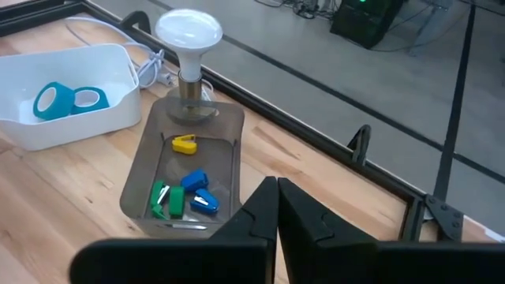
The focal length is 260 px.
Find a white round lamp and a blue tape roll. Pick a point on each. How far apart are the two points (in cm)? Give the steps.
White round lamp: at (188, 28), depth ≈ 35.9 cm
Blue tape roll: at (53, 103), depth ≈ 38.9 cm
Offset in the image plane ≈ 23.7 cm
Depth offset = 38.9 - 35.9 = 3.0 cm
Distance = sqrt(offset in the image plane^2 + depth offset^2) = sqrt(23.7^2 + 3.0^2) = 23.9 cm
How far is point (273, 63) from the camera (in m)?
2.239
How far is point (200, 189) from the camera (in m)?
0.371
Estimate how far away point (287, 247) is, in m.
0.084
